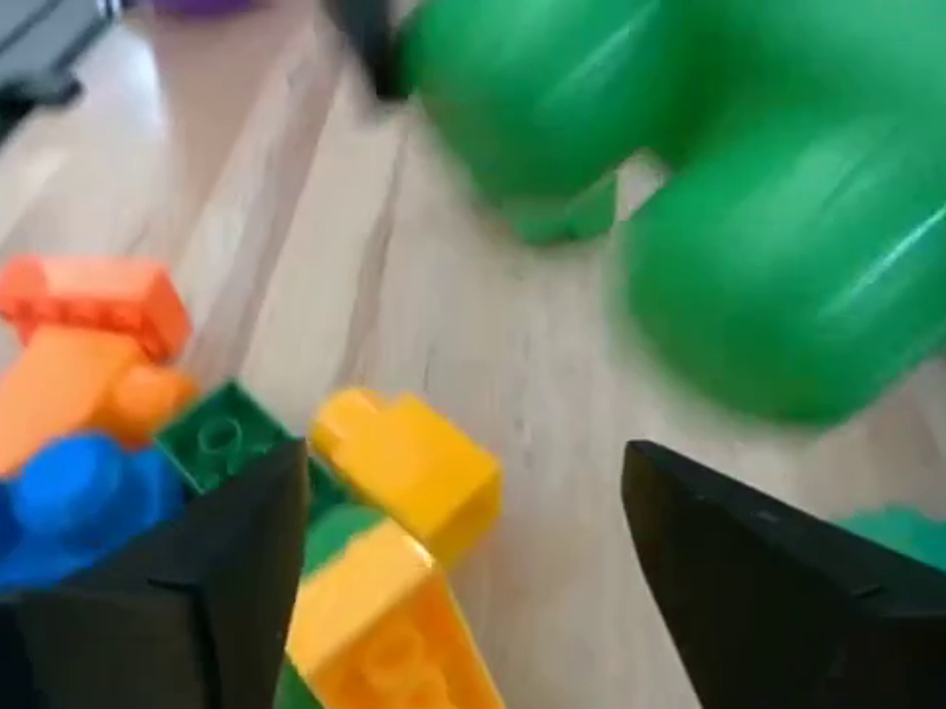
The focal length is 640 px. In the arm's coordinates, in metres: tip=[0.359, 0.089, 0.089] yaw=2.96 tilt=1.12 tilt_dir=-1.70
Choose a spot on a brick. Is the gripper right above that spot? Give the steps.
Brick: pixel (765, 178)
Where the gripper would land: (474, 467)
Offset right in the image ≈ 0.026 m
Offset up in the image ≈ -0.014 m, after correcting for the viewing angle (in raw pixels, the point is above the landing spot)
Image right, in the arm's axes = (cos(yaw), sin(yaw)) = (cos(2.96), sin(2.96)) = (-0.984, 0.181)
Image up, in the arm's axes = (-sin(yaw), cos(yaw)) = (-0.181, -0.984)
Move = offset right × image right + offset up × image up = 0.026 × (-0.984, 0.181) + (-0.014) × (-0.181, -0.984) = (-0.023, 0.018) m
Target = tip + move = (0.359, 0.089) + (-0.023, 0.018) = (0.336, 0.107) m
Length of the move = √((-0.023)² + 0.018²) = 0.029 m
Lined up (within 0.02 m)? 0.029 ≥ 0.02, so no
